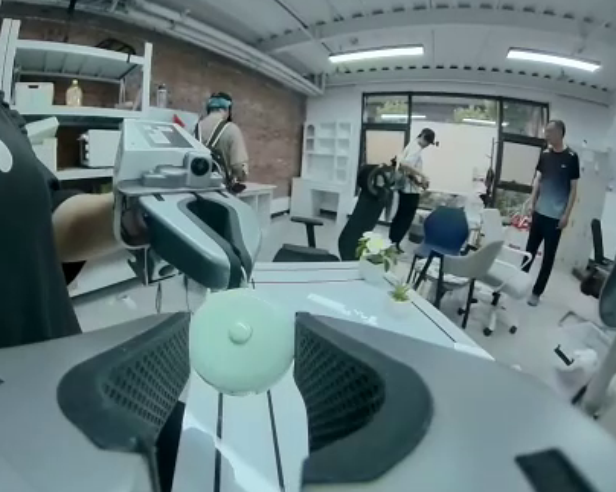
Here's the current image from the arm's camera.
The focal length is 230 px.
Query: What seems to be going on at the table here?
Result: Someone appears to be using hand-held grippers to handle an object over a white table.
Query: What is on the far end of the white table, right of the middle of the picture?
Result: It's a small potted plant with white flowers, with another little green plant beside it.
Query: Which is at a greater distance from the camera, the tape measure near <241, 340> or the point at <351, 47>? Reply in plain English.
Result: Given the tape measure near <241, 340> and the point at <351, 47>, the farther one from the lens is the point at <351, 47>.
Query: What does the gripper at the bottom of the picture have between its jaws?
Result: A round, pale green object with a knob
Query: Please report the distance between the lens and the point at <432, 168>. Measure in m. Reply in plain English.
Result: In this image, the depth of the point at <432, 168> is roughly 3.95 meters.
